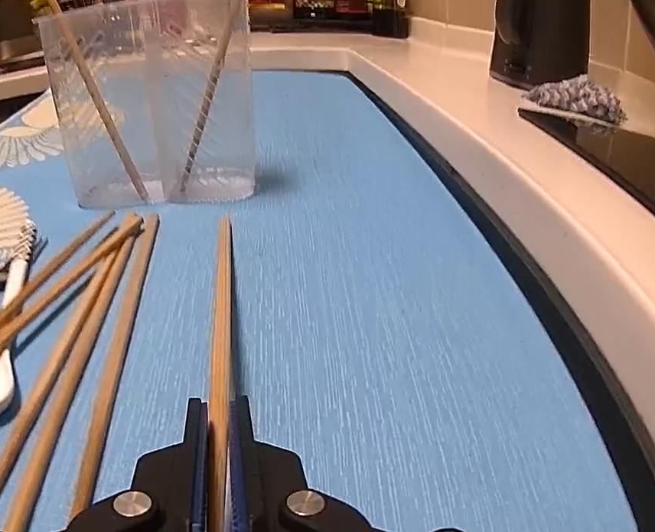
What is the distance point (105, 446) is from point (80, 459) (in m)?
0.011

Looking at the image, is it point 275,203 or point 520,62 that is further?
point 520,62

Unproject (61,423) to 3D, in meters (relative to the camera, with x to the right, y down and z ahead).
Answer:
(-0.103, 0.063, 0.156)

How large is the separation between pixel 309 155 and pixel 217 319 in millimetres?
249

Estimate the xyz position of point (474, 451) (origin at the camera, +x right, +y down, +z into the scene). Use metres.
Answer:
(0.061, 0.071, 0.171)

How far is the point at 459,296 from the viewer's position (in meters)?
0.256

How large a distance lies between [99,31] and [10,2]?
1.155 meters

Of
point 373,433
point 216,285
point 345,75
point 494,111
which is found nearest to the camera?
point 373,433

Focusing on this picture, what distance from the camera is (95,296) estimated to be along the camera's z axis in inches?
8.95

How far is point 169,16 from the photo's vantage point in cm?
26.2

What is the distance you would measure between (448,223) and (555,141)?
0.481 feet

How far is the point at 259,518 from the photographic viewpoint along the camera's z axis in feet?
0.227

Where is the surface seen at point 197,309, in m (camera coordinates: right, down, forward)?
(-0.065, 0.022, 0.228)

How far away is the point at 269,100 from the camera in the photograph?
1.892 feet

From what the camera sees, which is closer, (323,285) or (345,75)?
(323,285)

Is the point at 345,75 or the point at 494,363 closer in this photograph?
the point at 494,363

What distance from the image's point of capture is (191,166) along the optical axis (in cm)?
32.3

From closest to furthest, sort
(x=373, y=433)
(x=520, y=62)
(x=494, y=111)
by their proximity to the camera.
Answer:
1. (x=373, y=433)
2. (x=494, y=111)
3. (x=520, y=62)

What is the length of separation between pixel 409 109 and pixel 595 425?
1.225 ft

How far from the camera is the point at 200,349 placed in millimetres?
205

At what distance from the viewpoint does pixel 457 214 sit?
13.49 inches

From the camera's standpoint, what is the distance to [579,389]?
20.2 cm

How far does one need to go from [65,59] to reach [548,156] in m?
0.352
